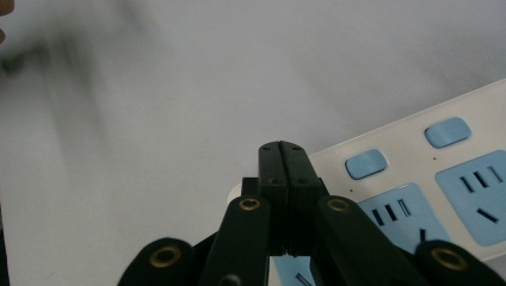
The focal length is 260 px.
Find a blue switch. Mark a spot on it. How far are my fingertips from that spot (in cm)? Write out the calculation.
Where the fingertips would meet: pixel (273, 158), depth ≈ 11.2 cm
Blue switch: pixel (450, 131), depth ≈ 12.4 cm
Ahead = object depth - fingertip depth = 12.4 - 11.2 = 1.2 cm
Right of the fingertips ≈ 8.7 cm
Down from the fingertips ≈ -1.2 cm
Total distance = √(ahead² + right² + down²) = √(1.2² + 8.7² + (-1.2)²) = 8.9 cm
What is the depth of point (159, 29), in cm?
24.2
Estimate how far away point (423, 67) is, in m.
0.169
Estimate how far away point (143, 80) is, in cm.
22.4
